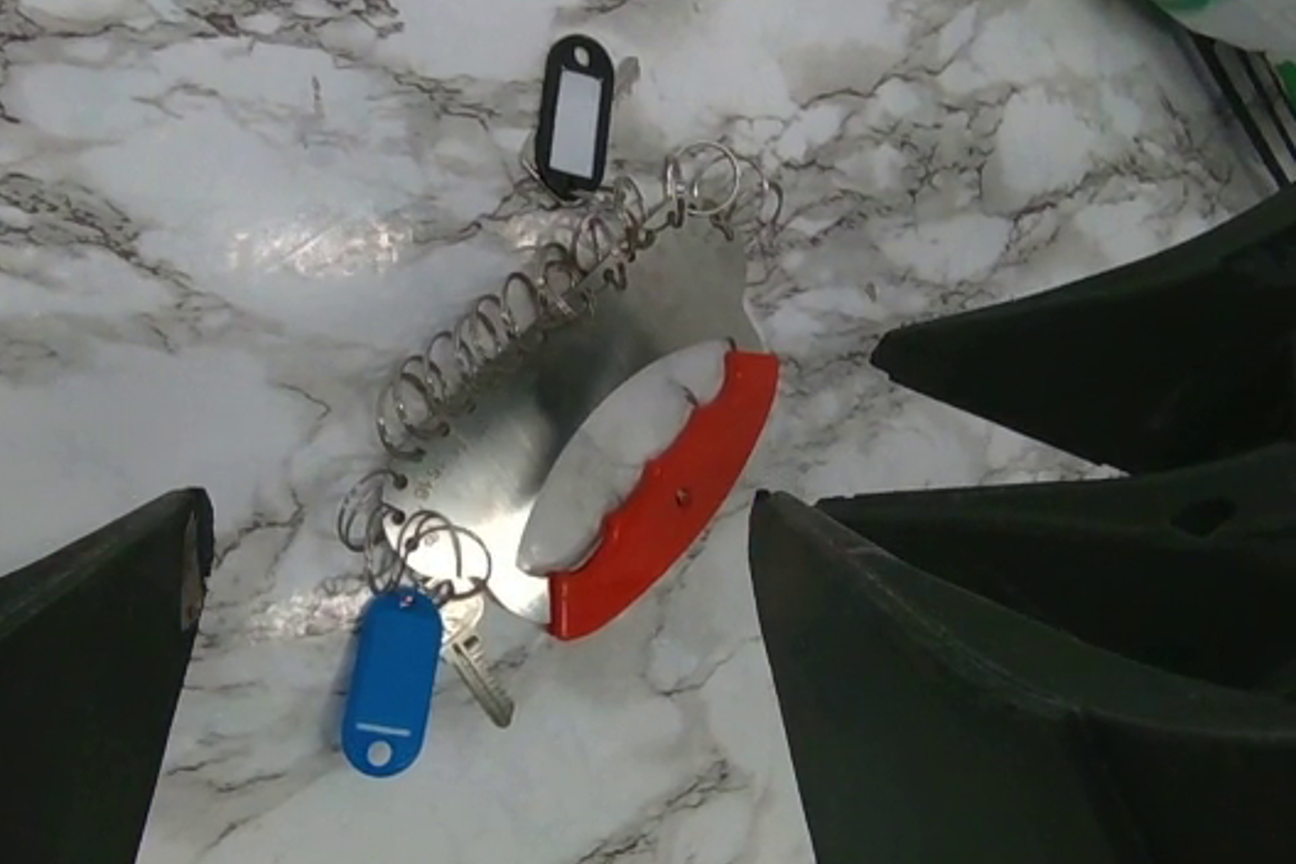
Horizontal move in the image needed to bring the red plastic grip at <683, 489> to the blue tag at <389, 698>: left.
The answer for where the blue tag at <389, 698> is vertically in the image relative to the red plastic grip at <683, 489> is down.
